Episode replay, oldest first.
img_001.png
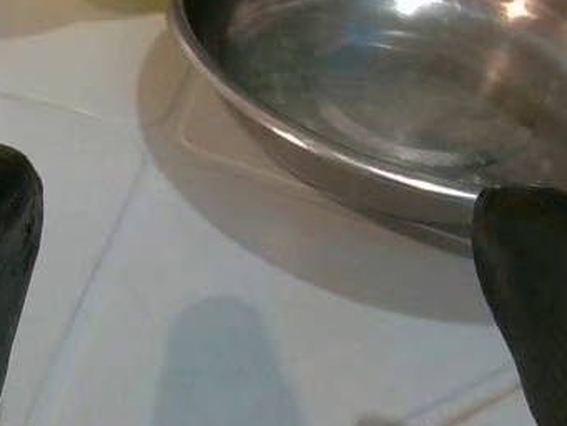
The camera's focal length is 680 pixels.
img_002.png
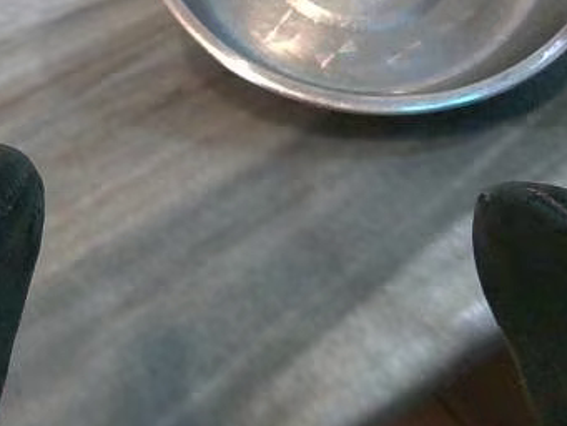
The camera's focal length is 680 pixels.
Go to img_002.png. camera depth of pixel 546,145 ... 20 centimeters
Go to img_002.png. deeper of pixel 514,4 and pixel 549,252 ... Pixel 514,4
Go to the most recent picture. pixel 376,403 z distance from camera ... 15 centimeters
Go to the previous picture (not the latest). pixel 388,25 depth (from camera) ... 23 centimeters
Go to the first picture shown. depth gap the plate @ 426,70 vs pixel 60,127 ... 4 centimeters
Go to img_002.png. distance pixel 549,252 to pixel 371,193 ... 10 centimeters
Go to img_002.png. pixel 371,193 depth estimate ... 19 centimeters
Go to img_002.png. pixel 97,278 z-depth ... 17 centimeters
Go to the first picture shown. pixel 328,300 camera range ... 15 centimeters
